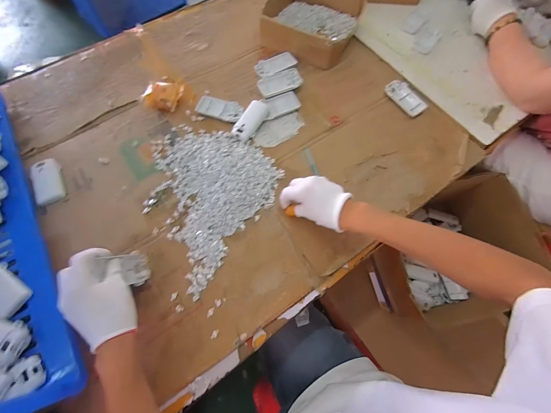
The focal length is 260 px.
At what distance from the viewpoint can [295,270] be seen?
449 mm

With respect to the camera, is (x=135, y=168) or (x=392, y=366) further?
(x=392, y=366)

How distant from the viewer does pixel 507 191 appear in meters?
0.661

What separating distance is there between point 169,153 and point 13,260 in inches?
11.68

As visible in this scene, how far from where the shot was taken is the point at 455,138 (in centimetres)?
55.3

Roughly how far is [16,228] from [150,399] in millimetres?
356

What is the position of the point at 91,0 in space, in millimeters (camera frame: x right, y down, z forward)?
(-932, -1044, 1338)

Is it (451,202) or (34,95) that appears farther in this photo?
(451,202)

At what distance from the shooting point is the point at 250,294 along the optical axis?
43.3 centimetres

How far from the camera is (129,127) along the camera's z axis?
0.546 m

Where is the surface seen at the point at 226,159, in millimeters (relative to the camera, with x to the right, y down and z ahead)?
(-91, -87, 490)

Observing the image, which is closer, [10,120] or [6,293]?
[6,293]

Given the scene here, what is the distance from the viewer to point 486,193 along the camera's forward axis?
0.710m

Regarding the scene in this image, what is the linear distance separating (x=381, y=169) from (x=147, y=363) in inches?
20.63

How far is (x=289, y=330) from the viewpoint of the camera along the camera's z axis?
0.536 m

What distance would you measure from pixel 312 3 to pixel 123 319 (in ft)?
2.607

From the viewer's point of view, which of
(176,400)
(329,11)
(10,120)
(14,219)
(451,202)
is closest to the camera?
(176,400)

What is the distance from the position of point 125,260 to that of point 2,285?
6.80 inches

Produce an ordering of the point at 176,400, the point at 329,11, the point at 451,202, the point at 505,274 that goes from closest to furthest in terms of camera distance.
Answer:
the point at 505,274 < the point at 176,400 < the point at 329,11 < the point at 451,202

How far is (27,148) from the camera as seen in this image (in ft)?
1.697

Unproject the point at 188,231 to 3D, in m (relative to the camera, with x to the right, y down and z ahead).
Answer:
(-0.152, 0.044, 0.464)

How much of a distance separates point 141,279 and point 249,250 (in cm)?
17.8

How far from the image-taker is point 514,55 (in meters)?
0.576
